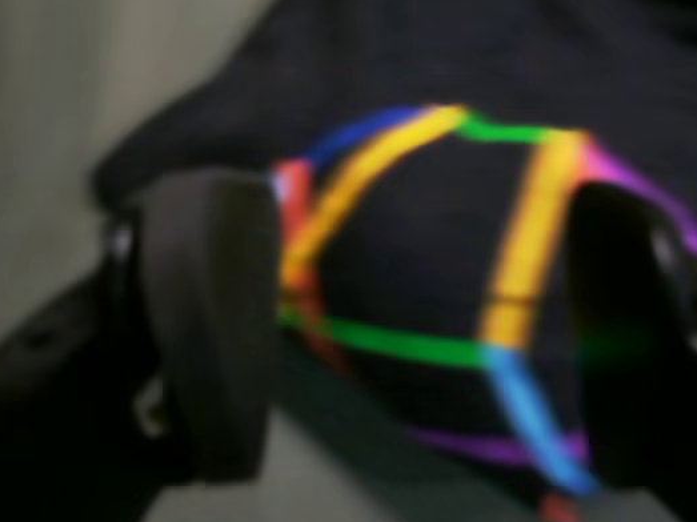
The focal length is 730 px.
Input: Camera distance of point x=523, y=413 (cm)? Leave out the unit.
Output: 16.5
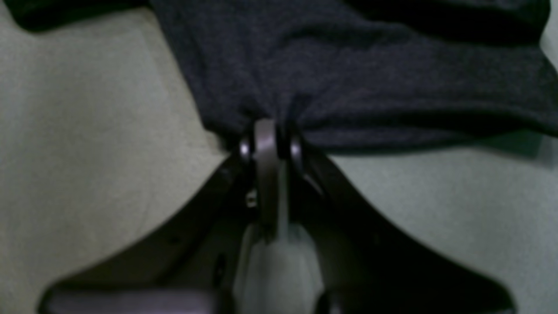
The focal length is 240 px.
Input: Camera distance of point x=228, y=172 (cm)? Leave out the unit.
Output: 8.4
